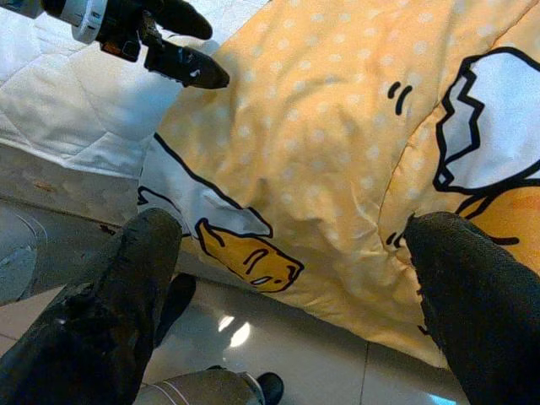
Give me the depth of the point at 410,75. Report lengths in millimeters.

296

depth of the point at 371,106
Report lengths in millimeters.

298

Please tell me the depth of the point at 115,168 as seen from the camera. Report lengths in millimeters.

411

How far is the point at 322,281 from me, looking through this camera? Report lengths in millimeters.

450

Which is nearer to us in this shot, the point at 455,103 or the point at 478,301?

point at 478,301

